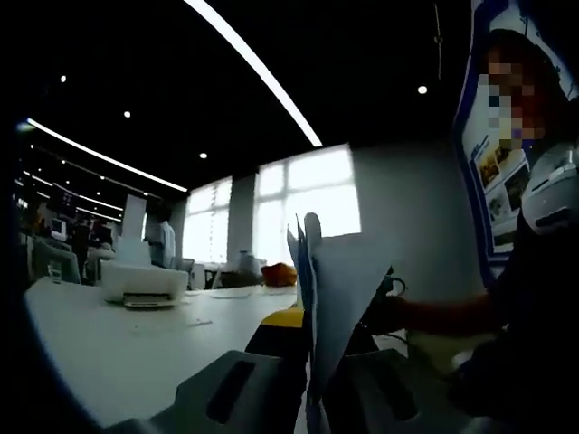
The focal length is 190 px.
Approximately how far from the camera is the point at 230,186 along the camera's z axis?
11.767ft

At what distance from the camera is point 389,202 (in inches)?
91.13

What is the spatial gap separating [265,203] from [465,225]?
303.9 cm

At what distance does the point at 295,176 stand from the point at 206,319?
8.946 feet

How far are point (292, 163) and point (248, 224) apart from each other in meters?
1.288

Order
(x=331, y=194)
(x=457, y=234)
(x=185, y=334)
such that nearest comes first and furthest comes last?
(x=185, y=334), (x=457, y=234), (x=331, y=194)

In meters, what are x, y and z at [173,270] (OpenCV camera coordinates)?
(-0.596, 0.237, 0.675)

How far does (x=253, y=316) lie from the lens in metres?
0.639

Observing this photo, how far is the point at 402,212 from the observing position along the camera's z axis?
2.215 metres

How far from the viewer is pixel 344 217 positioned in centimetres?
257.3

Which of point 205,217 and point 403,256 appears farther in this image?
point 205,217

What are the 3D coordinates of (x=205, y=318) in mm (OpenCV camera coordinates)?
(-349, 349, 524)

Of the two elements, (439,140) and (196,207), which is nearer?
(439,140)

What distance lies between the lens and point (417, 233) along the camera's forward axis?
207.0 centimetres

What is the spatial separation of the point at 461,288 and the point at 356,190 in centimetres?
195.7

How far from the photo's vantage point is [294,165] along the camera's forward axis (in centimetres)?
310.7

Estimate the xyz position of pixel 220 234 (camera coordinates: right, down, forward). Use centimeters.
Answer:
(-169.1, 33.2, 345.9)

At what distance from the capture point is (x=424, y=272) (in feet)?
6.278

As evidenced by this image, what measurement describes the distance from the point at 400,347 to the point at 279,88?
79.70 inches

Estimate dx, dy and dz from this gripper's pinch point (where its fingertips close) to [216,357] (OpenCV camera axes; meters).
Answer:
(-0.182, 0.236, 0.155)

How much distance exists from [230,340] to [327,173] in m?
2.688

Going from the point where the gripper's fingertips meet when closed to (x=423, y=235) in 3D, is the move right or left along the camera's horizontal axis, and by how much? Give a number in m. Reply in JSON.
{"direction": "right", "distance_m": 1.444}

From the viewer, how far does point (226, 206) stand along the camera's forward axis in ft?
11.711

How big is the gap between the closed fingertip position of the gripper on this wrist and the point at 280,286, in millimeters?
1578

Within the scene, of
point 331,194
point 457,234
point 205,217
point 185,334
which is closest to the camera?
point 185,334

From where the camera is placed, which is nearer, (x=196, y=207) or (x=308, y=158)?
(x=308, y=158)

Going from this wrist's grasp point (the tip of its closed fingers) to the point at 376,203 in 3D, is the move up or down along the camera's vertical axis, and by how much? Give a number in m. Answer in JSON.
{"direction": "up", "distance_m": 0.231}
